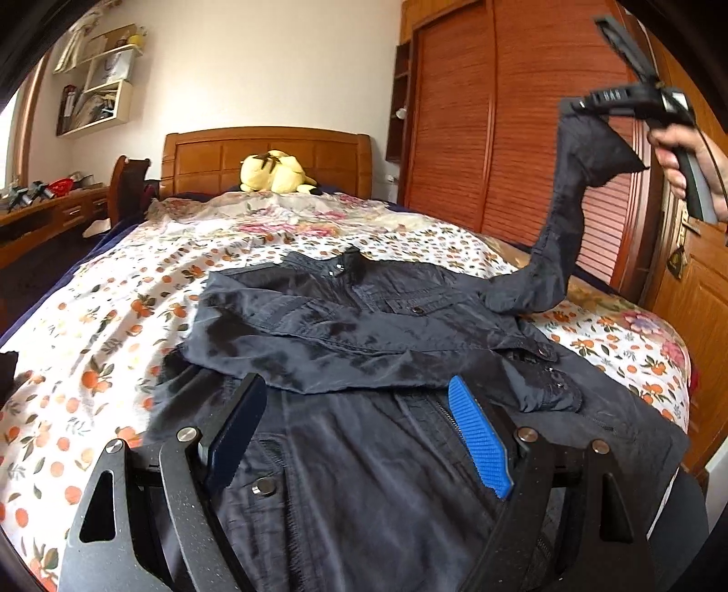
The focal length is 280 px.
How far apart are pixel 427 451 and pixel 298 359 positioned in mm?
157

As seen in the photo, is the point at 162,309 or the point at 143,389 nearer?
the point at 143,389

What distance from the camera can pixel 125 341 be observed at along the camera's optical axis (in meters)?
0.269

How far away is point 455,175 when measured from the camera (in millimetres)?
1204

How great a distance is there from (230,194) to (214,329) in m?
1.259

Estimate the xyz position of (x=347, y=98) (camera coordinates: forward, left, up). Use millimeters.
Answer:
(1585, 69, 1462)

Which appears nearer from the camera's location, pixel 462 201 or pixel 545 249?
pixel 545 249

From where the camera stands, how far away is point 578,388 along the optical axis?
0.777 ft

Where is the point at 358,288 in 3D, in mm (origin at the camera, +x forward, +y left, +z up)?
(468, -2, 29)

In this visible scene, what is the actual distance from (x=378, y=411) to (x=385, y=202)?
1541mm

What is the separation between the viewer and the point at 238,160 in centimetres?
144.6

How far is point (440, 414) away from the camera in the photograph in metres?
0.215

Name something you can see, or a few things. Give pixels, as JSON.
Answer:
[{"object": "bed", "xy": [114, 328]}]

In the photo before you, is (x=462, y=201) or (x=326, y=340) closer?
(x=326, y=340)

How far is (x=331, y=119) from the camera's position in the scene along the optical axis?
1.623 metres

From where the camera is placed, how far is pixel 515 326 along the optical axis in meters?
0.368

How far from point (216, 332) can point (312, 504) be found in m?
0.217

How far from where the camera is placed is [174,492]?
0.046 metres
